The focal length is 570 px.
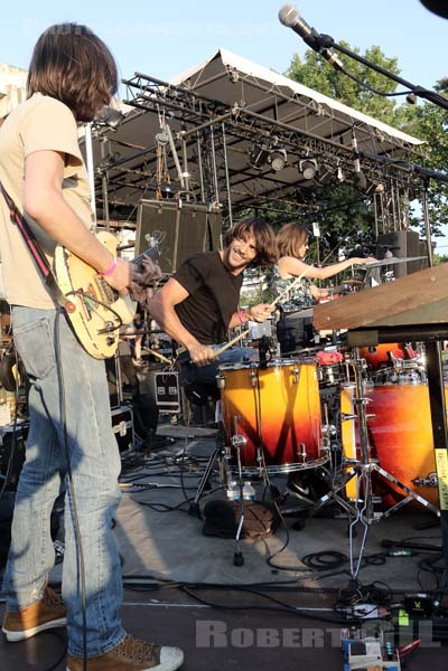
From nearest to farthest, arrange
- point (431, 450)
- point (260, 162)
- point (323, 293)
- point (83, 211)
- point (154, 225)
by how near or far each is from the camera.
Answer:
point (83, 211)
point (431, 450)
point (323, 293)
point (154, 225)
point (260, 162)

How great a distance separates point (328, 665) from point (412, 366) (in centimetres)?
209

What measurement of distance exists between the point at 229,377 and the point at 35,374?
1546 millimetres

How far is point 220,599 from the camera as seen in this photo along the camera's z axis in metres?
2.34

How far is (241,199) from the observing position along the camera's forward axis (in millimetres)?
16906

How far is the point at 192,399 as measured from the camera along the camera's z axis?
12.4 ft

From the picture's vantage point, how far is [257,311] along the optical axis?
124 inches

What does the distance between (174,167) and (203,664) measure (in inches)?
522

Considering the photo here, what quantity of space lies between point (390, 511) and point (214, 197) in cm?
815

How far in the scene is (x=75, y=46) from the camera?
1.79m

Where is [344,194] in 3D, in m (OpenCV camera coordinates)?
(3.93, -4.63, 18.52)

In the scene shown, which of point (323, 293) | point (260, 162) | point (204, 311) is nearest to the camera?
point (204, 311)

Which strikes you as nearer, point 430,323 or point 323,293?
point 430,323

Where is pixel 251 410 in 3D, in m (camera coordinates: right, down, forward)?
(0.15, 0.42, 3.18)

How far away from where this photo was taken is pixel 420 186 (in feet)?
10.6

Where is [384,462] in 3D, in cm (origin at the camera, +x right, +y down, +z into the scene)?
(89, 70, 313)

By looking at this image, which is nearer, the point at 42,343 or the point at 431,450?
the point at 42,343

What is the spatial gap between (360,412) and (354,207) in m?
17.2

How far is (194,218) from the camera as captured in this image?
360 inches

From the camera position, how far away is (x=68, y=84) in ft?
5.87

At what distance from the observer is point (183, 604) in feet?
7.54

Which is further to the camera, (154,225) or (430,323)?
(154,225)

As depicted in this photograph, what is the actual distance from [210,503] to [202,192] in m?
7.82
